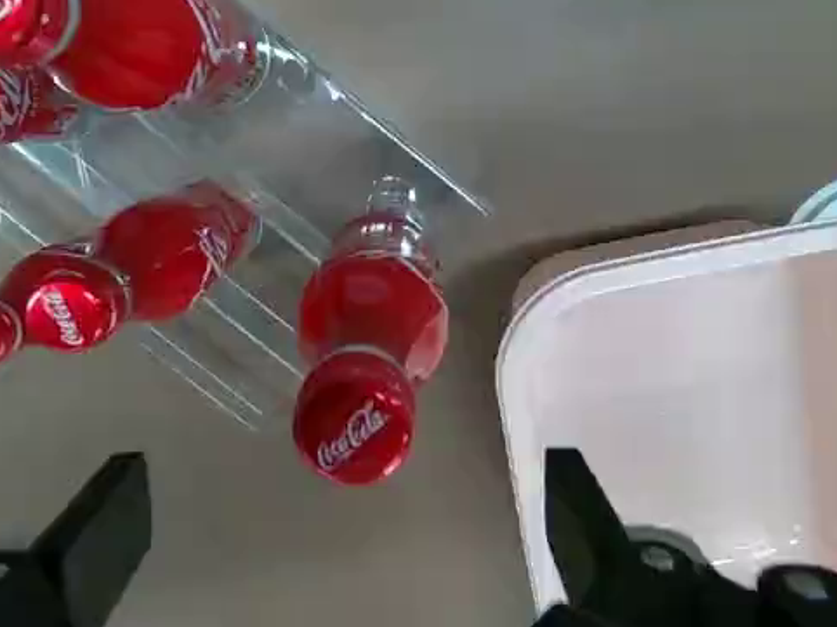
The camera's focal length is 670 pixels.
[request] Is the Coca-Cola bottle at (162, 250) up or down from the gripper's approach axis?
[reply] up
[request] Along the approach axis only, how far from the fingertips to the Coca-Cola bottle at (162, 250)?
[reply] 117 millimetres
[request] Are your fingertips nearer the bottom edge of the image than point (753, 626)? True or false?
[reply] false
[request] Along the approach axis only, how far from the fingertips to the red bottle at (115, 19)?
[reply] 36 millimetres
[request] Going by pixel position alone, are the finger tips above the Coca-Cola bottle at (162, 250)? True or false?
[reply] false
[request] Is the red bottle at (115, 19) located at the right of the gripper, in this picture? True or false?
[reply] false
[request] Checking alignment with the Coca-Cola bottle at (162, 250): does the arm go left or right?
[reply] left
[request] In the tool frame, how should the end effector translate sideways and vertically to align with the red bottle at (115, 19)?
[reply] left: 65 millimetres; up: 104 millimetres
